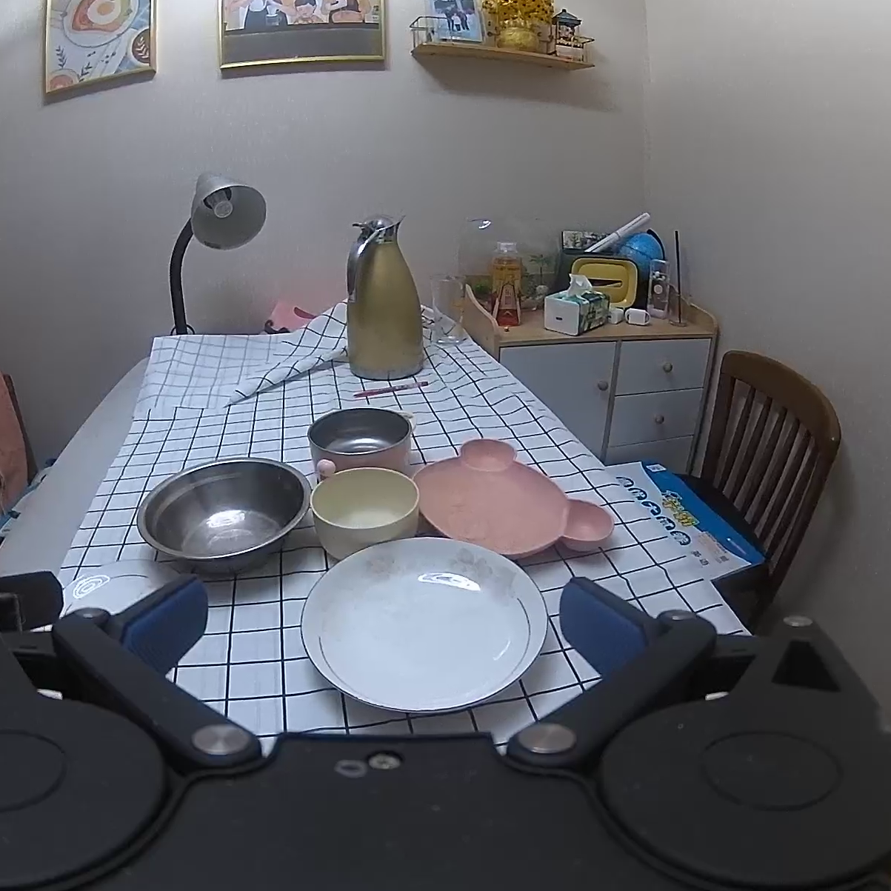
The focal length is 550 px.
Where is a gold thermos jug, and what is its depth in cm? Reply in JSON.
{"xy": [383, 296], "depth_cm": 91.5}
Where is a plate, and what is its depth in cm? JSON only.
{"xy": [412, 624], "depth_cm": 46.3}
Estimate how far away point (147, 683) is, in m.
0.066
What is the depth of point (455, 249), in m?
1.288
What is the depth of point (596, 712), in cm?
6.1
